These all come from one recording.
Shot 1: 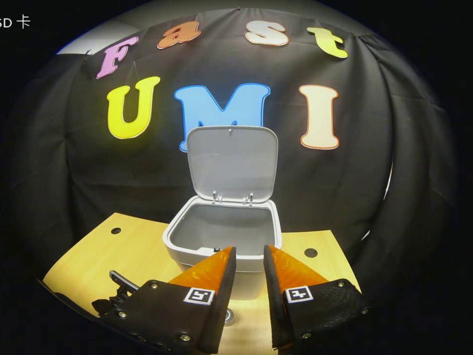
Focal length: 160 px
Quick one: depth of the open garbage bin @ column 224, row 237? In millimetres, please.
432
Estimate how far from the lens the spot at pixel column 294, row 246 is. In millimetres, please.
548
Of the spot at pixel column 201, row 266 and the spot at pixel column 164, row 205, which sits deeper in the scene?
spot at pixel column 164, row 205
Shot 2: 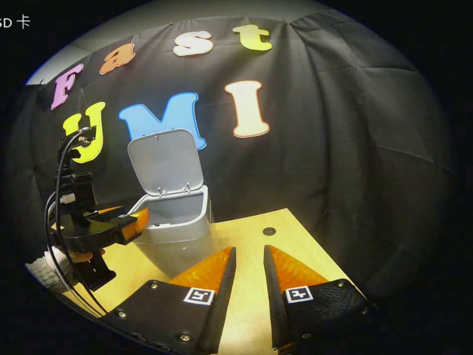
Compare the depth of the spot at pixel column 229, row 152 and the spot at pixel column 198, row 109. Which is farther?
spot at pixel column 229, row 152
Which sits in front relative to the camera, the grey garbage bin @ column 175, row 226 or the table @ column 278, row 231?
grey garbage bin
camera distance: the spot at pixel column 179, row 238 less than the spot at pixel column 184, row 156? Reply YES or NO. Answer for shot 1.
YES
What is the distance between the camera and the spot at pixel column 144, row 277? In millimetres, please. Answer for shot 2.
383
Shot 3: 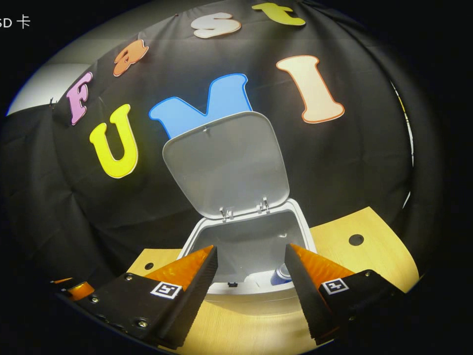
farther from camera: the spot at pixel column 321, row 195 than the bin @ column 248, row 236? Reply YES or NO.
YES
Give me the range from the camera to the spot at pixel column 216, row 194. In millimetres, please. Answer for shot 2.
736
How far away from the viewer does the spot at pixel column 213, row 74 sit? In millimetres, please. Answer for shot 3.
405
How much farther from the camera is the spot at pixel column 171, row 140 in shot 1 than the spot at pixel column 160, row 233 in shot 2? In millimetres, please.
287
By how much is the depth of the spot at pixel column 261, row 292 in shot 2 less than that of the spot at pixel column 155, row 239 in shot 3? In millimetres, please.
327
